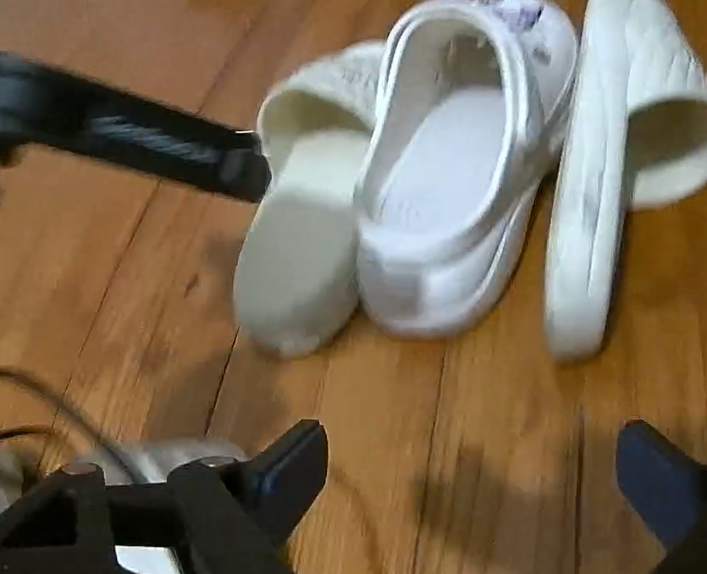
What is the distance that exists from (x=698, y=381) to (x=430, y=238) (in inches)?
5.98

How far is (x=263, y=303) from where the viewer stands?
364mm

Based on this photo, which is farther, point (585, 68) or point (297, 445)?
point (585, 68)

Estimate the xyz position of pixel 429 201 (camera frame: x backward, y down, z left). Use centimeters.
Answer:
(-33.6, -4.6, -4.0)

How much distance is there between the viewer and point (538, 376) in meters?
0.307

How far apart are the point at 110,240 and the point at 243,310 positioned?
0.195 m

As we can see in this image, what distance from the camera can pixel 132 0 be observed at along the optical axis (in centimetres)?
84.0

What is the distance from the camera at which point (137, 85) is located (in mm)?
649

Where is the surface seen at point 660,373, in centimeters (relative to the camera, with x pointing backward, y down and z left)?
(-28.4, 4.3, -14.9)

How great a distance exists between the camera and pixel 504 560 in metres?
0.261

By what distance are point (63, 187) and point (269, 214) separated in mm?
298

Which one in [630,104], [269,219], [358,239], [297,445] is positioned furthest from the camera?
[269,219]

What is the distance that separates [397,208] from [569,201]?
0.353 feet

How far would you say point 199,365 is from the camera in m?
0.389

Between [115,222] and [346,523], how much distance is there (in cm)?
33.4

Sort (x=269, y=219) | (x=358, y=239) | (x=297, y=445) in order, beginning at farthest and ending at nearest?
(x=269, y=219) → (x=358, y=239) → (x=297, y=445)

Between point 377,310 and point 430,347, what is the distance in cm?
3.5

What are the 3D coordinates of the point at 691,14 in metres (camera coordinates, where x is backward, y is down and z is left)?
(-0.438, -0.229, -0.271)

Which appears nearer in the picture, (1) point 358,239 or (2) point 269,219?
(1) point 358,239

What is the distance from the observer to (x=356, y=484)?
308mm

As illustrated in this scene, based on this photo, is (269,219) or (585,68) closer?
(585,68)

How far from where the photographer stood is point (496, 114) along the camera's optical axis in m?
0.358

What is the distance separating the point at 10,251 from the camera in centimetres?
55.1
